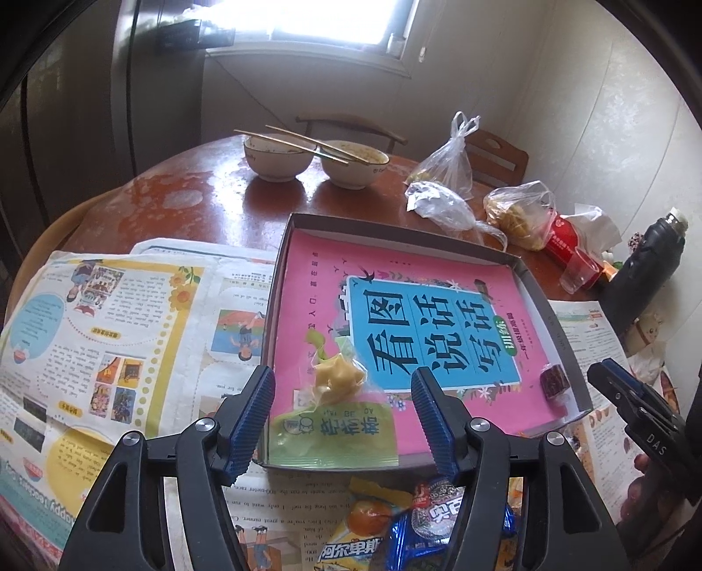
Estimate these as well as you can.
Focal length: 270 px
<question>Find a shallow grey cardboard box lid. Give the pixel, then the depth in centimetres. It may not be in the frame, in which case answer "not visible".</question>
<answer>column 395, row 233, 28.6 cm</answer>
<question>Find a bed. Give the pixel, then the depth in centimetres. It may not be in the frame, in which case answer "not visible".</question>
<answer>not visible</answer>
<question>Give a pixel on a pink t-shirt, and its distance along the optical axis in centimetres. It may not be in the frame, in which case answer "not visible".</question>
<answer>not visible</answer>
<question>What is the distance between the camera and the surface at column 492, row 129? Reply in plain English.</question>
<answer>The camera sees the surface at column 492, row 129 at a depth of 105.5 cm.</answer>
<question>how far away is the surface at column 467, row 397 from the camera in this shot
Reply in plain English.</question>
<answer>The surface at column 467, row 397 sits 19.4 cm from the camera.</answer>
